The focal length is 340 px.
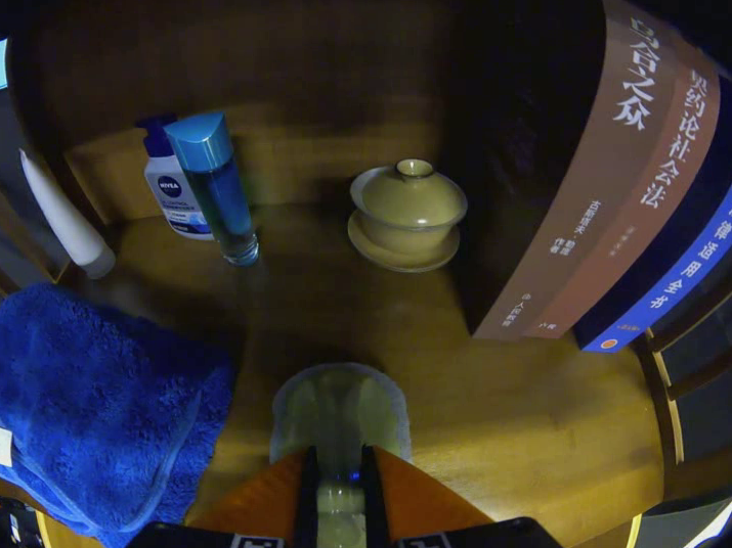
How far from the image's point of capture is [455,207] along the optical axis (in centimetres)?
21.6

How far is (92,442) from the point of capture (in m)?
0.102

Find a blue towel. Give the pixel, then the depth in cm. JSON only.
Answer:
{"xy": [90, 412], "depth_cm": 11.2}

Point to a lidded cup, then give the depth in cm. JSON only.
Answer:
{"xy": [407, 210], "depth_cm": 21.1}

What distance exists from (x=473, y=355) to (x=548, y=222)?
0.393ft

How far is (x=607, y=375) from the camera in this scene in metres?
0.196

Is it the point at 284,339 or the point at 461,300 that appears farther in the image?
the point at 461,300

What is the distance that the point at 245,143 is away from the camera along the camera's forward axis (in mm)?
245

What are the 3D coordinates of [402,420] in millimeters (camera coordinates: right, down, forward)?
(21, 88, 160)

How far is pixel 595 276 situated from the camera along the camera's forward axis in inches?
6.13

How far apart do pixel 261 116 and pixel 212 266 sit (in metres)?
0.145

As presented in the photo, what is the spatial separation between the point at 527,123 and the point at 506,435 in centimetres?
20.0

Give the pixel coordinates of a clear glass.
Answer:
[340, 417]

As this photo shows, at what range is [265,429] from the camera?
17.0 cm

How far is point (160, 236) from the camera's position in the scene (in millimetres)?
277

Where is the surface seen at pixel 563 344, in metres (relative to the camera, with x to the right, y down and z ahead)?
(0.149, 0.055, 0.215)

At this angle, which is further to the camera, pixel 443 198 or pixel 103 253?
pixel 103 253

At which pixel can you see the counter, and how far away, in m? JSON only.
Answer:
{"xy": [529, 421], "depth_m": 0.176}

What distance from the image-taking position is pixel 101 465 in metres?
0.096

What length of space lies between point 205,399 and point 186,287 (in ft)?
0.402

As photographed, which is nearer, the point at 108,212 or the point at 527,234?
the point at 527,234
